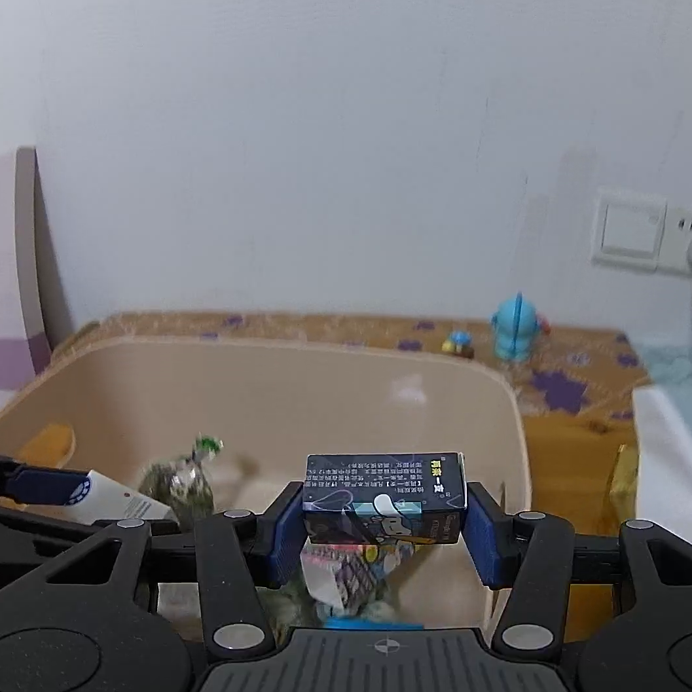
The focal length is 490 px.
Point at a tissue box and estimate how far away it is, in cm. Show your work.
Pixel: (392, 495)
Edge pixels: (302, 500), (466, 497)
Apparent size = √((466 − 302)² + (500 − 497)²) = 164 px
True size ≈ 4.5 cm
Distance from the camera = focal length × true size ÷ apparent size = 490 × 4.5 ÷ 164 = 13.4 cm
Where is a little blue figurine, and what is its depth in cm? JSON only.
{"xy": [516, 324], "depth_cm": 48.8}
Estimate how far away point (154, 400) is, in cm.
33.6
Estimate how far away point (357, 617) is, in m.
0.23
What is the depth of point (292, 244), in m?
0.59
